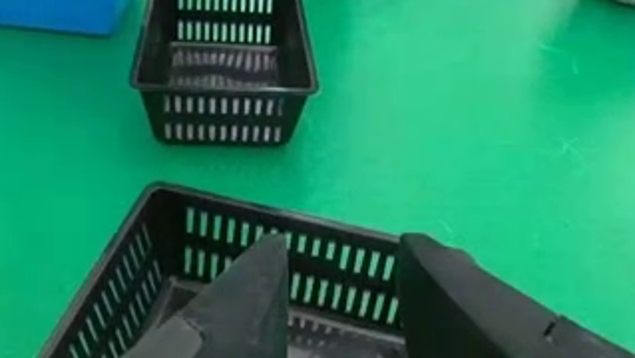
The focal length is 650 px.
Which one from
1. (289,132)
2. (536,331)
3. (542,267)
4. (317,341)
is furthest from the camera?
(289,132)

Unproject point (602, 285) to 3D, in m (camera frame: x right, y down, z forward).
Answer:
(0.150, 0.056, 0.353)

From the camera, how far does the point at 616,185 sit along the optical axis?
16.53 inches

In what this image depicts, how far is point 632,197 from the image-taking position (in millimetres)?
413

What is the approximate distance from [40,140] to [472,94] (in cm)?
30.5

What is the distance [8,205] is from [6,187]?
1.5cm

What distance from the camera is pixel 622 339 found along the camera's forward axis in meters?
0.33

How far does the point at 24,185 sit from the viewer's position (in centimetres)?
36.0

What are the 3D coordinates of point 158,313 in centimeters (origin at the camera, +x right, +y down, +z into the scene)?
(-7.5, 6.3, 30.3)

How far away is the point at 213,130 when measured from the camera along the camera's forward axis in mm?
394

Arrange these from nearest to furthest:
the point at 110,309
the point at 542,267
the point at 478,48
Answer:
the point at 110,309, the point at 542,267, the point at 478,48

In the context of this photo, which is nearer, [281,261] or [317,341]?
[281,261]

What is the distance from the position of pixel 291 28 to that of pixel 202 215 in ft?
0.68

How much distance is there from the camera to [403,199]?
15.25 inches

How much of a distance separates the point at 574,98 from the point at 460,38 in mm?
109

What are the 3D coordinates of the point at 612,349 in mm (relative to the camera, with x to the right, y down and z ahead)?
(31, 18, 70)

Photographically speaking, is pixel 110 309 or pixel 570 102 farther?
pixel 570 102

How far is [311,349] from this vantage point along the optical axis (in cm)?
30.1

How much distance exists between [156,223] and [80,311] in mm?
64

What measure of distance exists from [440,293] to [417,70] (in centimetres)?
43.4

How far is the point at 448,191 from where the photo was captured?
39.9 centimetres

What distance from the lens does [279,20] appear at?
1.599ft

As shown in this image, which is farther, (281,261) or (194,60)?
(194,60)
